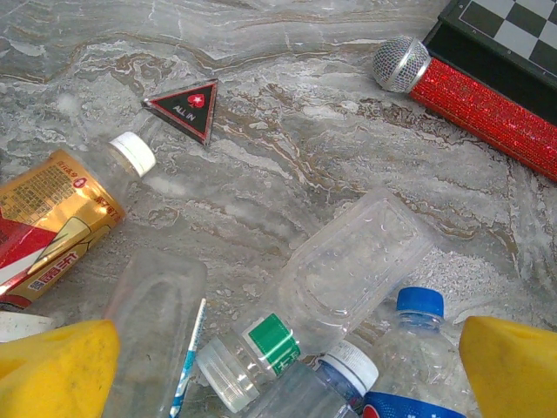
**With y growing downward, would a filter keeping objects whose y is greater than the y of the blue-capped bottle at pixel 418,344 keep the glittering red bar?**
no

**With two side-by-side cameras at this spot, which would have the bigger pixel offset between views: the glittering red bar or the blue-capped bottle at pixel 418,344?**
the blue-capped bottle

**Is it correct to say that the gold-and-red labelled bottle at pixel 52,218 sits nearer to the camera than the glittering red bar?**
yes

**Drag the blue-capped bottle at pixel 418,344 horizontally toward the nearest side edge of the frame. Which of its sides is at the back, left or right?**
left

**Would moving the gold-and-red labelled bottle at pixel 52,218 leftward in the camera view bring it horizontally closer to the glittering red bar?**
no

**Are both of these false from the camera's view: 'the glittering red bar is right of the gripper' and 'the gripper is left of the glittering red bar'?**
no

